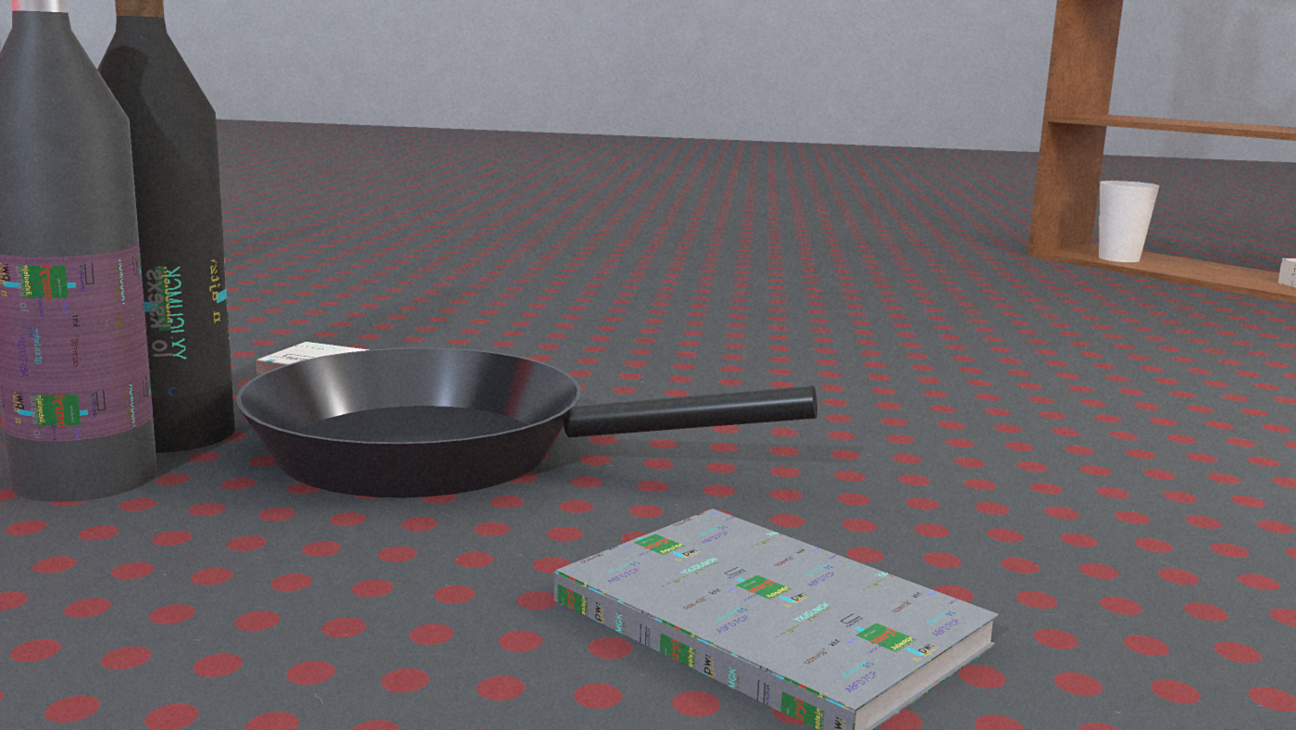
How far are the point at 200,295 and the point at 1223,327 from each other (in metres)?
1.096

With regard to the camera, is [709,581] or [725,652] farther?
[709,581]

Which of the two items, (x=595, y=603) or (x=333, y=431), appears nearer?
(x=595, y=603)

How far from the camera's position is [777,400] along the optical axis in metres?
0.775

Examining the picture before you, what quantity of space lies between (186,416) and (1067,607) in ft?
1.945

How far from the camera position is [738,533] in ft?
2.249

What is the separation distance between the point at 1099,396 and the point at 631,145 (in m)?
2.577

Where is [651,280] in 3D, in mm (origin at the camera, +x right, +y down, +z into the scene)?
(4, -108, 1506)

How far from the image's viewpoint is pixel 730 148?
3.519 metres

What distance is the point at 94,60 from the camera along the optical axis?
3.998 meters

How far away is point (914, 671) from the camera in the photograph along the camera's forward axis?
21.23 inches

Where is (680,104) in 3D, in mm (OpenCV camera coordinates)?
(107, -846, 3849)

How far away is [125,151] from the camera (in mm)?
729

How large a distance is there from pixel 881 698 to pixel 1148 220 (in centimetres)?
136.7

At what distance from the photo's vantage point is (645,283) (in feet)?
4.859

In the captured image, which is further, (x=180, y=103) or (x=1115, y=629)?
(x=180, y=103)

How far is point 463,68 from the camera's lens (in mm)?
3887
